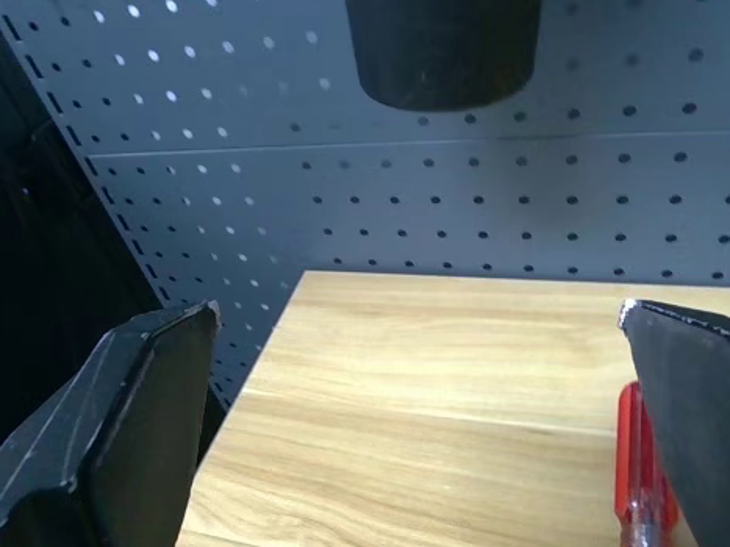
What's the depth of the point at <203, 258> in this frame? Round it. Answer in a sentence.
The estimated depth of the point at <203, 258> from the camera is 47 centimeters.
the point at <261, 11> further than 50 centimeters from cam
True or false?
false
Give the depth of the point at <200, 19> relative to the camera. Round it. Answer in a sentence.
In this image, the depth of the point at <200, 19> is roughly 32 centimeters.
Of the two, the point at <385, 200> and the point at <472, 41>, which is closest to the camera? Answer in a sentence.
Between the point at <385, 200> and the point at <472, 41>, the one that comes first in depth is the point at <472, 41>.
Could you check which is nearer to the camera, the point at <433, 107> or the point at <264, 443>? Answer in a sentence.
Between the point at <433, 107> and the point at <264, 443>, the lens is nearest to the point at <433, 107>.
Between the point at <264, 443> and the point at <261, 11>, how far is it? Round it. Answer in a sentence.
In the real scene, the point at <261, 11> and the point at <264, 443> are separated by 22 centimeters, point to point.
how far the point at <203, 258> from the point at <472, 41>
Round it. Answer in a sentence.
The 3D distance between the point at <203, 258> and the point at <472, 41> comes to 32 centimeters.
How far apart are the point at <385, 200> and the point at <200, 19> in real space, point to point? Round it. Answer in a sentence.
The straight-line distance between the point at <385, 200> and the point at <200, 19> is 14 centimeters.
